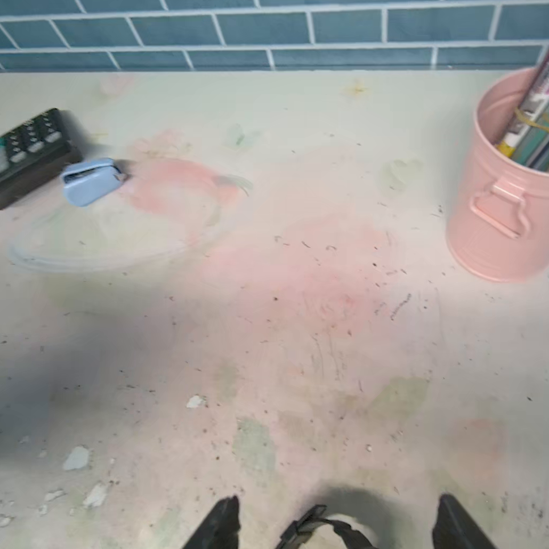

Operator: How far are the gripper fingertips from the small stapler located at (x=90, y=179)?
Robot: Approximately 439mm
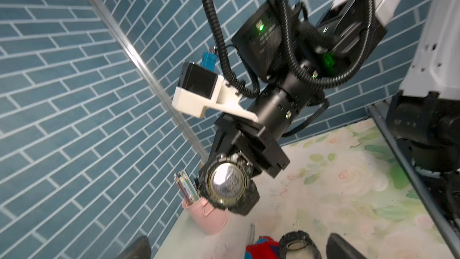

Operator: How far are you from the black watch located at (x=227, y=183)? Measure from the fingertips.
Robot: Approximately 90mm
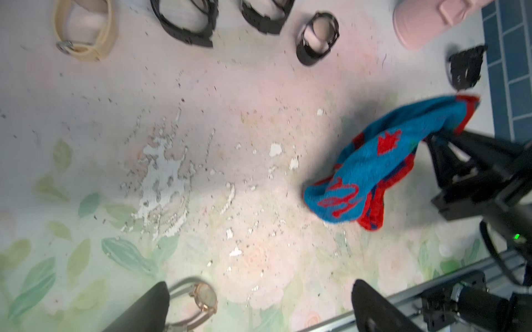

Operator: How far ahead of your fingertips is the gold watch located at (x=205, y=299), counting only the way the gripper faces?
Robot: Approximately 76mm
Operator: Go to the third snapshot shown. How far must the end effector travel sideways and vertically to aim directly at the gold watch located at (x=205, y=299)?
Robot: Left 65mm and down 136mm
